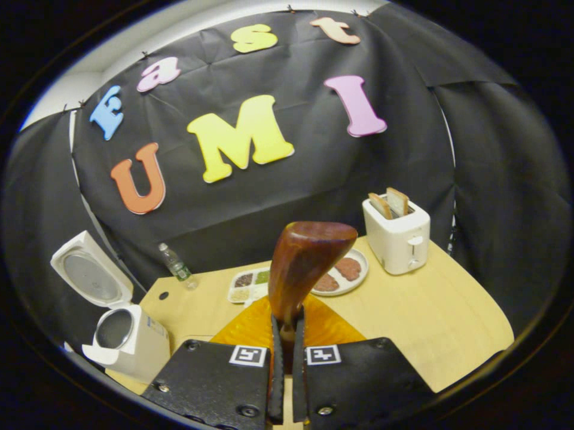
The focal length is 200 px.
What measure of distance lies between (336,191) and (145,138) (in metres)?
0.82

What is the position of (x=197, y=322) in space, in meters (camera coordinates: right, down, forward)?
(-0.266, 0.360, 0.436)

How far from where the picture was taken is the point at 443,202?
67.2 centimetres

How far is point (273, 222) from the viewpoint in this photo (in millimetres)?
698

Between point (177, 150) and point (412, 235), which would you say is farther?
point (177, 150)

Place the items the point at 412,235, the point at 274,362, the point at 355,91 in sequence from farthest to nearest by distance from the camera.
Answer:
the point at 355,91
the point at 412,235
the point at 274,362

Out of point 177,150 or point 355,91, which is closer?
point 355,91

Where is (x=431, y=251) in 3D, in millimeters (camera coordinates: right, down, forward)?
(423, 115, 428)

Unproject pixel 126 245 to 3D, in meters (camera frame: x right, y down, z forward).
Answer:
(-0.819, 0.167, 0.703)

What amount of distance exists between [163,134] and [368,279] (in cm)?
92.0

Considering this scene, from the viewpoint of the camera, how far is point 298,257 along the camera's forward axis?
0.255 feet

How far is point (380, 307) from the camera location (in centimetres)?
34.3

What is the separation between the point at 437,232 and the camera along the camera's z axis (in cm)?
72.8

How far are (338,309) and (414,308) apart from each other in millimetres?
182

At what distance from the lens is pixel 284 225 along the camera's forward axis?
2.305ft

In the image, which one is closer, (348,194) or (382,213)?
(382,213)

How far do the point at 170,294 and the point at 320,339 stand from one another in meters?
0.76

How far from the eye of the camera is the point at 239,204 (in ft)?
2.24

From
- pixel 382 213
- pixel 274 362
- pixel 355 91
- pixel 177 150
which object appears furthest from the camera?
pixel 177 150

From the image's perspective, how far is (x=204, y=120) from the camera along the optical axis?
59.4 centimetres

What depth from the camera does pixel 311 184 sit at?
657 millimetres

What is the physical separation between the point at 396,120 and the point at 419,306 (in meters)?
0.72

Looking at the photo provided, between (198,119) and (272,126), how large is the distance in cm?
29.5
